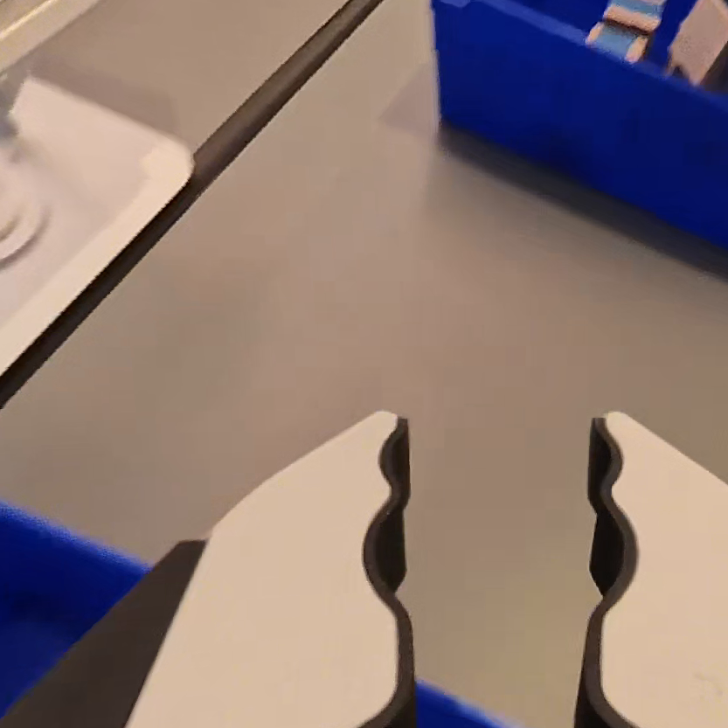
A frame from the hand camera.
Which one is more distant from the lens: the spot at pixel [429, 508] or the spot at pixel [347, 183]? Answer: the spot at pixel [347, 183]
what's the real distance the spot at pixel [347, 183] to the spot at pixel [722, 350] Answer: 263 mm
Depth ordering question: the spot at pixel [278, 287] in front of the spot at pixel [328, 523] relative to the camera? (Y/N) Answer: N
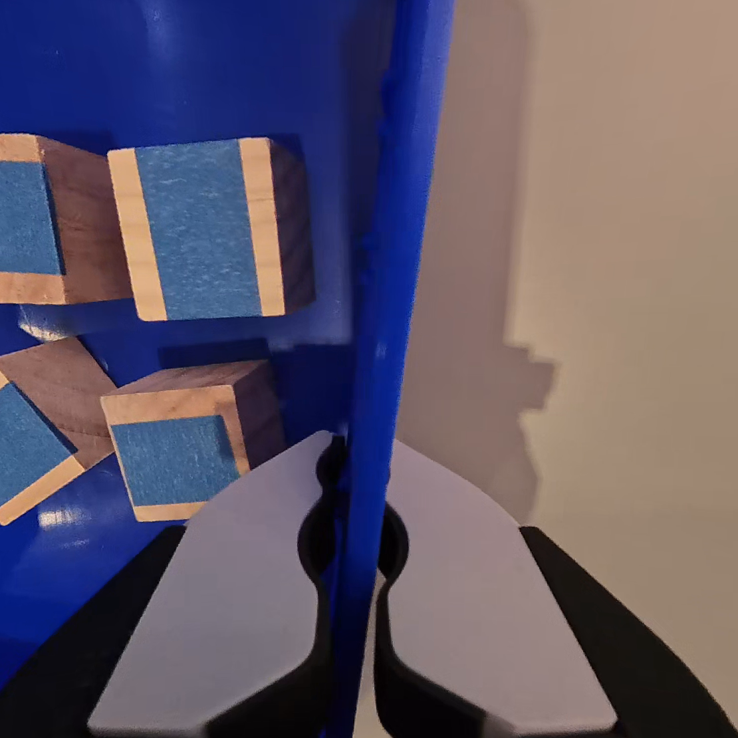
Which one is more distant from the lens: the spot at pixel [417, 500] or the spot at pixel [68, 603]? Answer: the spot at pixel [68, 603]
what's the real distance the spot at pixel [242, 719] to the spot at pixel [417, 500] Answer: 52 mm
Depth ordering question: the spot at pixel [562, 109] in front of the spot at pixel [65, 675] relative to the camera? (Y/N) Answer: N
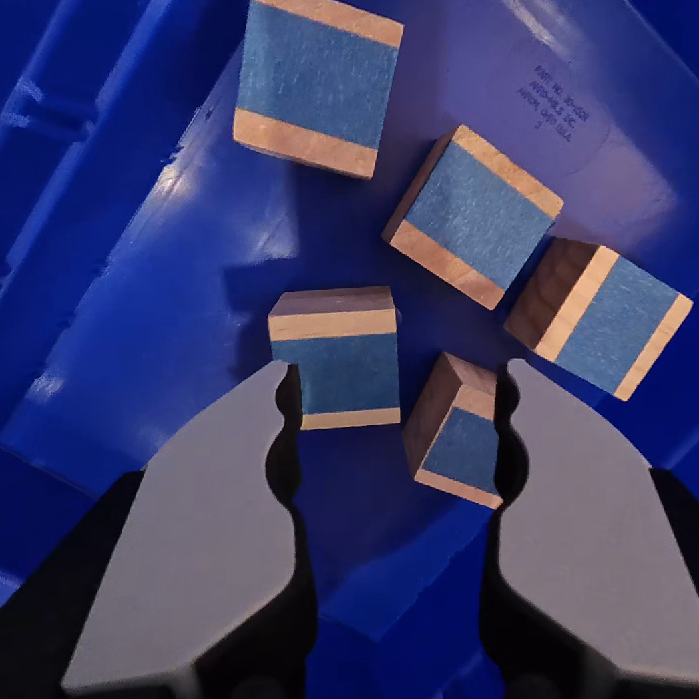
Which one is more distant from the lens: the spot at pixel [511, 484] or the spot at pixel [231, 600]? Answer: the spot at pixel [511, 484]
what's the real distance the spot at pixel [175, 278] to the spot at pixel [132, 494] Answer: 125 mm
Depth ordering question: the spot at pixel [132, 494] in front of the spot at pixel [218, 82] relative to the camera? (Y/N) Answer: Y
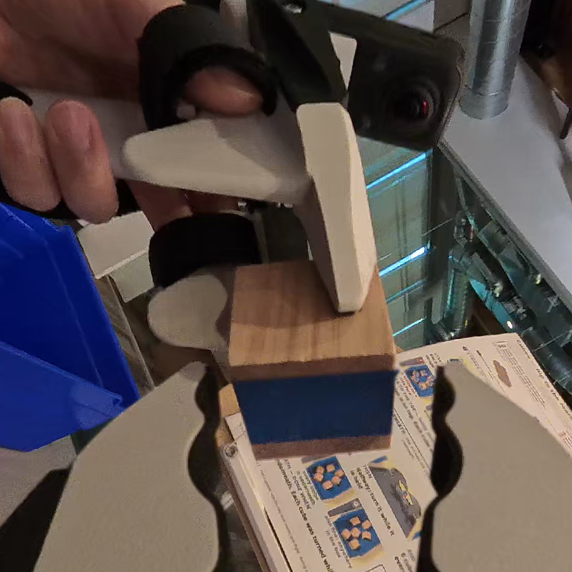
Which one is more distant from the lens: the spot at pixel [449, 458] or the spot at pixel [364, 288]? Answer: the spot at pixel [364, 288]
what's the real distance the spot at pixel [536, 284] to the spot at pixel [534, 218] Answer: 830 mm
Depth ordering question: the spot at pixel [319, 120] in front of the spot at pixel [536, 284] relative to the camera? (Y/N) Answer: Y
